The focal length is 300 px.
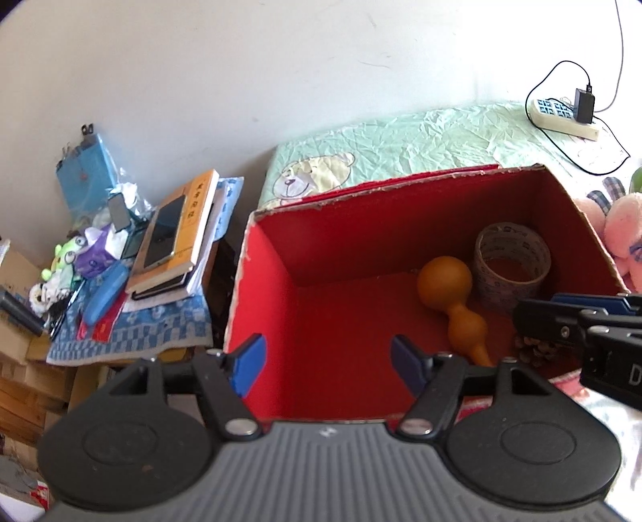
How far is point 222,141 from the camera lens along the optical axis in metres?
0.63

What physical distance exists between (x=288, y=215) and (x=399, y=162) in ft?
0.97

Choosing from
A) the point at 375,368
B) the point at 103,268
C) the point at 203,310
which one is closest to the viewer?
the point at 375,368

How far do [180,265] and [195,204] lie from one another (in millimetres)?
146

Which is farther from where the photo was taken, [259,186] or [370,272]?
[259,186]

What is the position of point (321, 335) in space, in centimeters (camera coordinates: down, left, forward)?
(7.6, 1.1, 32.8)

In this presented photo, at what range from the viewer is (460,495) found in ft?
0.13

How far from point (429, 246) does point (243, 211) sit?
1.967 feet

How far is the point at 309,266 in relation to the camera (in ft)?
1.12

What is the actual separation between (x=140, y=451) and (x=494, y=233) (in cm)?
33.7

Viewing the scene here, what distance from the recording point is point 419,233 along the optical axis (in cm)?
29.8

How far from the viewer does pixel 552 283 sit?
0.25 metres

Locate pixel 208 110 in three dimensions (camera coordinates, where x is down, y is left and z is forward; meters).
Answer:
(-0.354, 0.277, 0.565)

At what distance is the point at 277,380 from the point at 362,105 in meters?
0.57

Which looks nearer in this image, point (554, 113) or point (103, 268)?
point (554, 113)

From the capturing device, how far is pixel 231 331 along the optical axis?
0.20 metres

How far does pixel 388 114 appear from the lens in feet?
1.95

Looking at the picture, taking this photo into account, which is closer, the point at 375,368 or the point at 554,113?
the point at 375,368

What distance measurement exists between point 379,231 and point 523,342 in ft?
0.60

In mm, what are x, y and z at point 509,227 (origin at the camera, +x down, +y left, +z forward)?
(-43, -194, 281)

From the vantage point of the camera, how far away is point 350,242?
1.016 feet

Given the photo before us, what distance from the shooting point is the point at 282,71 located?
51.3 cm

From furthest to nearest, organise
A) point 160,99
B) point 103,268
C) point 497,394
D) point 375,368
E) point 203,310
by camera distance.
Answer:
point 103,268, point 160,99, point 203,310, point 375,368, point 497,394
